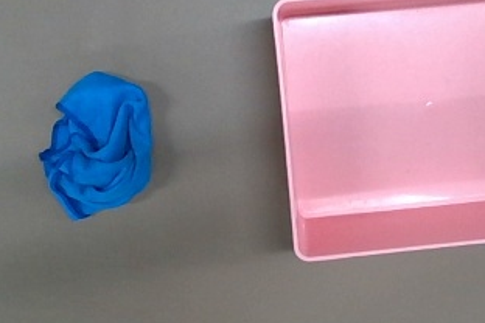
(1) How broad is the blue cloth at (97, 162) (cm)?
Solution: 11.5
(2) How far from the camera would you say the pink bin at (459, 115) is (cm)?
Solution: 63.1
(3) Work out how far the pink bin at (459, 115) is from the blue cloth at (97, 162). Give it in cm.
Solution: 37.3
